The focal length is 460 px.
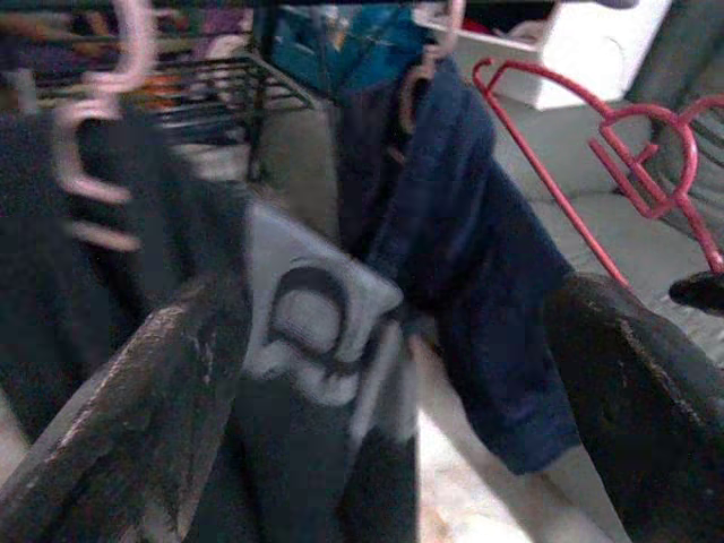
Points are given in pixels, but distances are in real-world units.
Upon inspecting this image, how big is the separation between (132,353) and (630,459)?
77 millimetres

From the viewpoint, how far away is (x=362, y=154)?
424mm

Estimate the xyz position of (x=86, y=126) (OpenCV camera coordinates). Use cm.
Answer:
(-15.0, -7.8, 24.5)

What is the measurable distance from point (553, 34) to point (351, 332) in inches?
29.17

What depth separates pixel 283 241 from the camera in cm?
27.4

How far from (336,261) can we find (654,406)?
0.220 m

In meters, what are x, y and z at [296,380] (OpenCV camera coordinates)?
(-0.048, 0.076, 0.320)

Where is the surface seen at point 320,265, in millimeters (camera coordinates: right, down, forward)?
(-27, -4, 278)

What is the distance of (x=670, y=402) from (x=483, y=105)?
1.101 feet

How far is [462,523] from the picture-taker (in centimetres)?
82.6

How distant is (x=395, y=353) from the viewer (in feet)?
1.049

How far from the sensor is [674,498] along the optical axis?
63 millimetres

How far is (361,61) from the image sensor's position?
94.4cm

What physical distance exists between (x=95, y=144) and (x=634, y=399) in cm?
27.4

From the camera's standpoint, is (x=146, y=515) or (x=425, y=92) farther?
(x=425, y=92)

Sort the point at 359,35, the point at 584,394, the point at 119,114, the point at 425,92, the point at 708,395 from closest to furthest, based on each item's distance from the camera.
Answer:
the point at 708,395
the point at 584,394
the point at 119,114
the point at 425,92
the point at 359,35

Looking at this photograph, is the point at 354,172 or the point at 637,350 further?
the point at 354,172

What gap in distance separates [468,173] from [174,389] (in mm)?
338

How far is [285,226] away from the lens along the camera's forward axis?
0.271m

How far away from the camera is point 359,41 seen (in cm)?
94.5

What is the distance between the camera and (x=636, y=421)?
70 millimetres

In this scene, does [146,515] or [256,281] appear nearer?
[146,515]

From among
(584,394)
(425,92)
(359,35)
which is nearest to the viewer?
(584,394)
